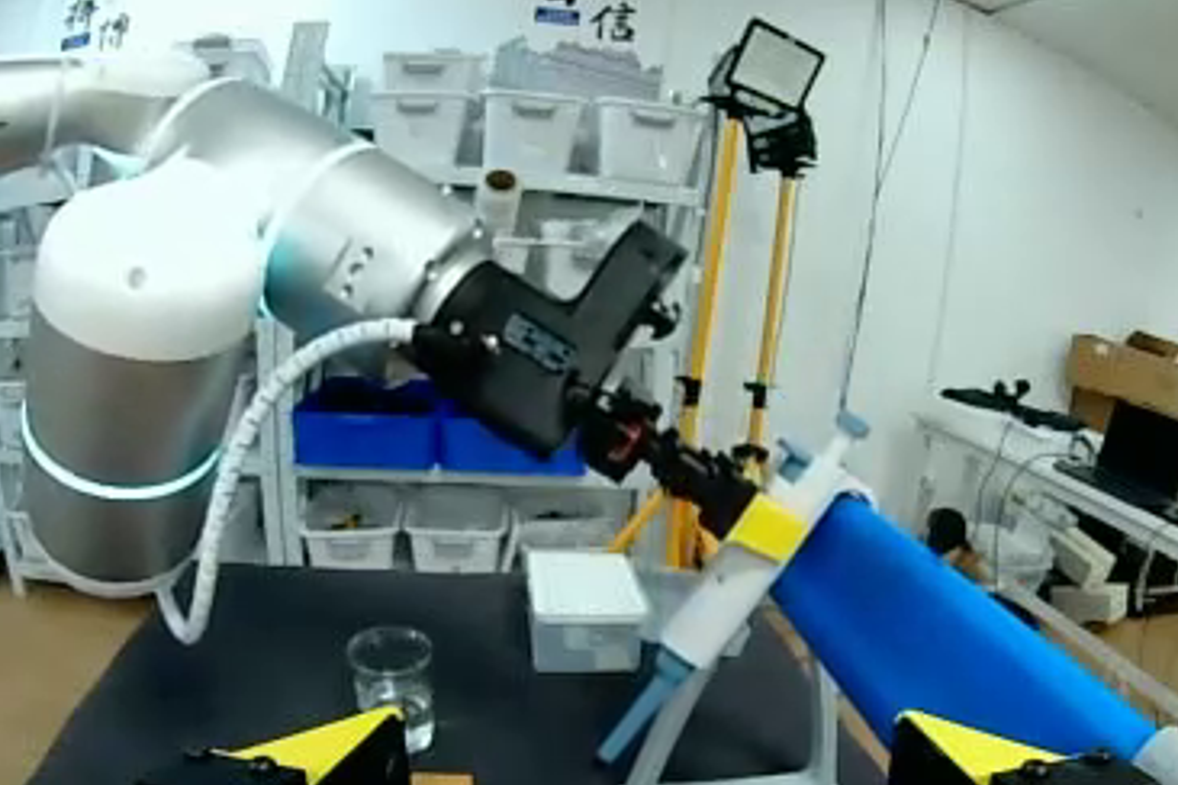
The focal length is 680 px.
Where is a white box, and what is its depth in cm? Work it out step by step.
Position in the image: (587, 606)
Edge pixels: (529, 611), (648, 611)
Span in the image = 648 − 529 = 119 px
True span ≈ 10.8 cm
Distance = focal length × true span / span in the image = 680 × 10.8 / 119 = 61.7 cm
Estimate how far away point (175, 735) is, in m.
0.420
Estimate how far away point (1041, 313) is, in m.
2.793
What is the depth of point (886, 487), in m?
2.844
